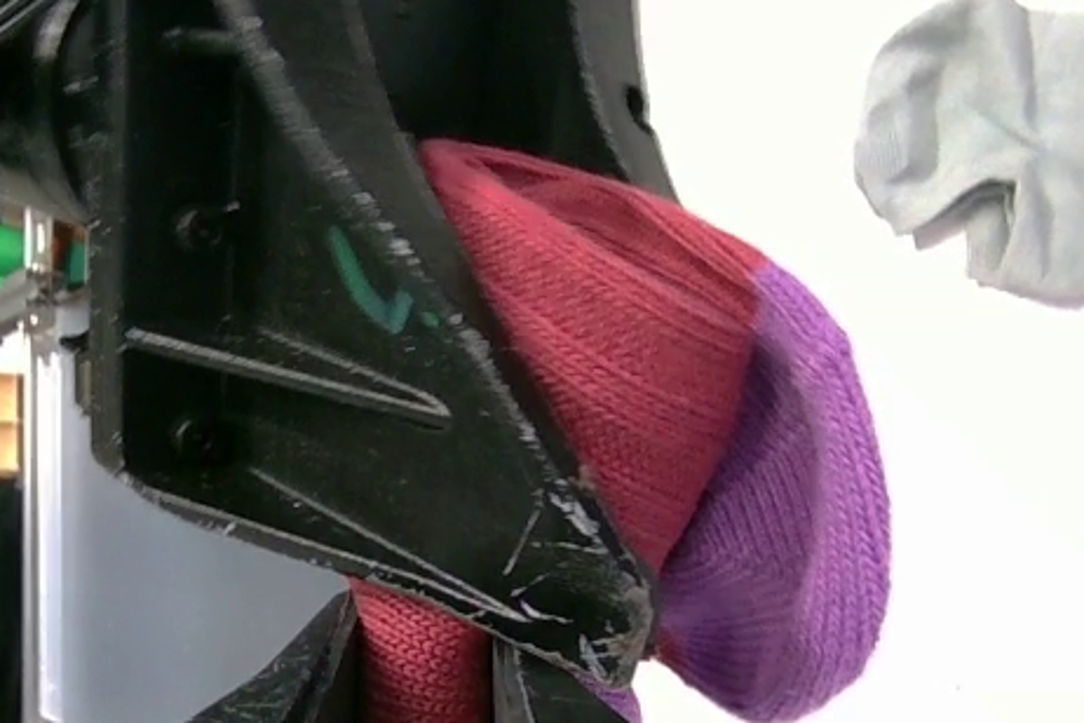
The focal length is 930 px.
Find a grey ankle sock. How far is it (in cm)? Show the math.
Pixel: (1033, 139)
Opposite edges: (1024, 8), (1024, 296)
Size in pixels = 296 - 8 = 288 px
Actual size ~ 8.1 cm
Distance from the camera = focal length * actual size / size in pixels = 930 * 8.1 / 288 = 26.2 cm
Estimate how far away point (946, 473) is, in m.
0.28
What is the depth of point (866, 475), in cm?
10.4
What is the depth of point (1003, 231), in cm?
26.7
